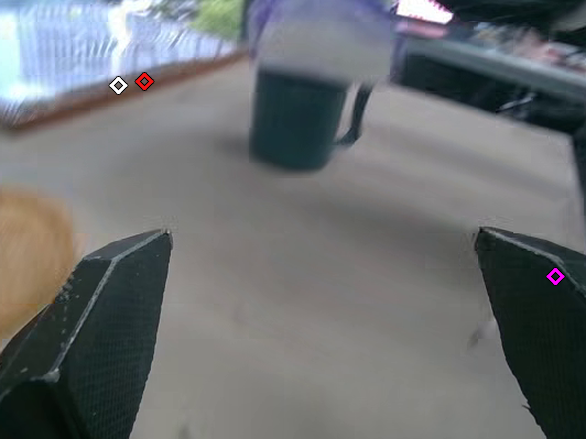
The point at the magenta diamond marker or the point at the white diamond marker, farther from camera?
The point at the white diamond marker.
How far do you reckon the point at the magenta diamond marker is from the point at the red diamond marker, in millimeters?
455 millimetres.
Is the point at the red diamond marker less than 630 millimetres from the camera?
Yes.
